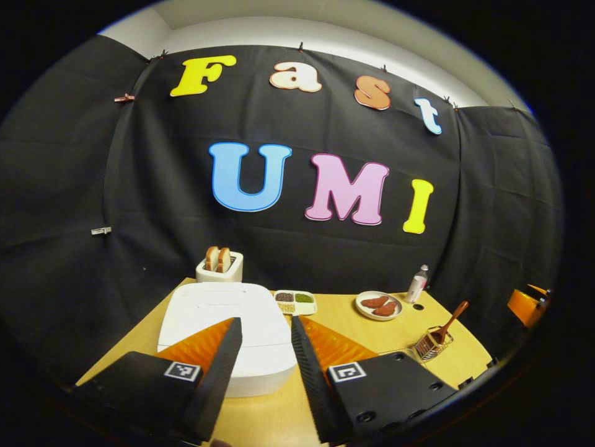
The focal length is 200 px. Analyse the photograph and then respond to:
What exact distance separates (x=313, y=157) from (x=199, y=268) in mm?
643

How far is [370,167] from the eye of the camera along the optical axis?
79.7cm

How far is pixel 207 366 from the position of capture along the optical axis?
65 mm

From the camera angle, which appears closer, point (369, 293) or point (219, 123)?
point (219, 123)

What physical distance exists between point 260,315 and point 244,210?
0.520m

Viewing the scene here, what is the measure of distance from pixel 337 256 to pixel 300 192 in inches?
14.03

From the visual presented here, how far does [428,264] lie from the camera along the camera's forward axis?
95.3 centimetres

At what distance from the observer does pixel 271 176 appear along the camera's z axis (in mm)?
766

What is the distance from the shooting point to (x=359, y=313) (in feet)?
2.159

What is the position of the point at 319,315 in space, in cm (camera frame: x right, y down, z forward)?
(8.9, 36.2, 63.1)

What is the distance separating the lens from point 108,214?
1.896 feet

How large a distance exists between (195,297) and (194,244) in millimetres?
432

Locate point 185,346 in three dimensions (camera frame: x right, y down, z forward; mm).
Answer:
(-61, 81, 80)

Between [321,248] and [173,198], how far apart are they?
2.207 feet

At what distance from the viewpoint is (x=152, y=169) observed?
2.114 feet

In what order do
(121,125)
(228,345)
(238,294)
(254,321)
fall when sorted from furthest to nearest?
(121,125), (238,294), (254,321), (228,345)

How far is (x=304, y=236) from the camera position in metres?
0.829

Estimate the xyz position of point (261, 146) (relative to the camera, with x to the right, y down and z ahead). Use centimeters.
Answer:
(-13.3, -35.2, 73.5)

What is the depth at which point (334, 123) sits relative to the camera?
748mm

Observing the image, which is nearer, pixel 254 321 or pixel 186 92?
pixel 254 321

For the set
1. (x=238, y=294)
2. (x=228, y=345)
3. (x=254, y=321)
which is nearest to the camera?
(x=228, y=345)

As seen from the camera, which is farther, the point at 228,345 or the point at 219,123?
the point at 219,123

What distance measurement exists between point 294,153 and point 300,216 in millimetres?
295
